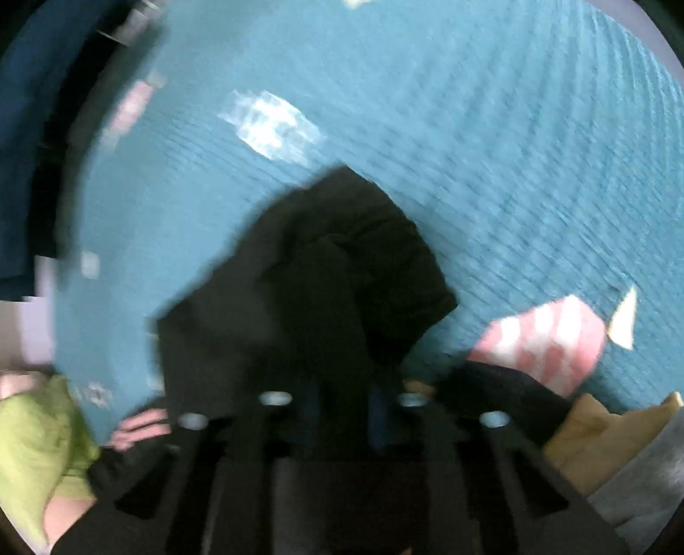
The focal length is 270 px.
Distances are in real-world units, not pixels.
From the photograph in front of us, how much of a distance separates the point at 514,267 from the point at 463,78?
0.416 ft

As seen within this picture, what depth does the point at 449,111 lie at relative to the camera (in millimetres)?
137

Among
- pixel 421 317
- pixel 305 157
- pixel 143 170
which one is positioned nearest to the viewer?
pixel 421 317

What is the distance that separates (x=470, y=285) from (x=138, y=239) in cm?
31.1

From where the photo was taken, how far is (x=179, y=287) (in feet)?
0.69

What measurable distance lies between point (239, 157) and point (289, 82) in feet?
0.24

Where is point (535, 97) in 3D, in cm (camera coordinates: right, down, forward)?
(12.8, -11.9, 11.4)

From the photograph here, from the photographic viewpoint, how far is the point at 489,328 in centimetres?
13.4

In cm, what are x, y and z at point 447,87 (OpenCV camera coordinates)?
(6.9, -12.3, 13.5)

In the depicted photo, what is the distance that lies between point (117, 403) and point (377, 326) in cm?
43.8

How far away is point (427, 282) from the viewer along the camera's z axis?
126mm

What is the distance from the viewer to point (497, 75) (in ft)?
0.40

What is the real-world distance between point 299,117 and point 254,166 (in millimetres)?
49

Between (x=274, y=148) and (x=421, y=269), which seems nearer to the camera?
(x=421, y=269)

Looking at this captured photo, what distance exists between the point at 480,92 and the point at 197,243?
0.24m

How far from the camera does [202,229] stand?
0.20 meters

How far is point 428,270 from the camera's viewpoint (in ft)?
0.42

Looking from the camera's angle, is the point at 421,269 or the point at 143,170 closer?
the point at 421,269

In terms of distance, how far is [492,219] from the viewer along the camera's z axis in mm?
133

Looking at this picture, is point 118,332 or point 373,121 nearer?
point 373,121

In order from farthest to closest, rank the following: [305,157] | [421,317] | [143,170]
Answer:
[143,170] → [305,157] → [421,317]

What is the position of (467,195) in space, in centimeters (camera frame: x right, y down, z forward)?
(7.0, -4.6, 13.7)

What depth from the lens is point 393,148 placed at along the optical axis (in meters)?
0.15
